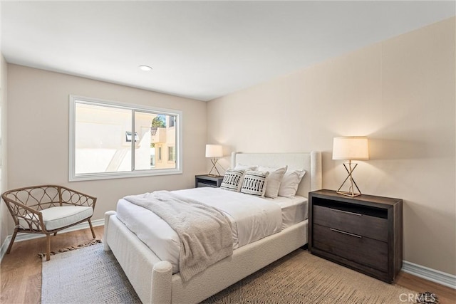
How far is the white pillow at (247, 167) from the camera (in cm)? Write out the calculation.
Opposite edges: (234, 166), (257, 168)
Physical size ≈ 36.7 cm
Size in the image = sqrt((257 - 234)^2 + (168 - 166)^2) = 23 px
Focal length ≈ 220 px
Distance from the camera = focal length * physical size / size in the image = 220 * 36.7 / 23 = 351.0 cm
